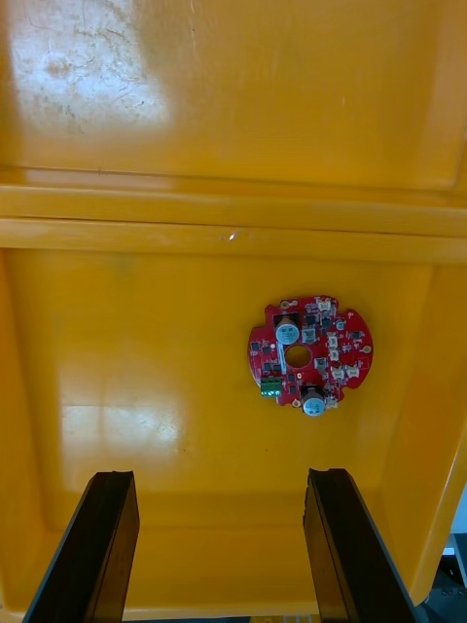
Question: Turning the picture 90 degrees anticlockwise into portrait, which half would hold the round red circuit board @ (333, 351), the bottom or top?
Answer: top

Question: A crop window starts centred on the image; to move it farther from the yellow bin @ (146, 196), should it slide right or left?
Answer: right

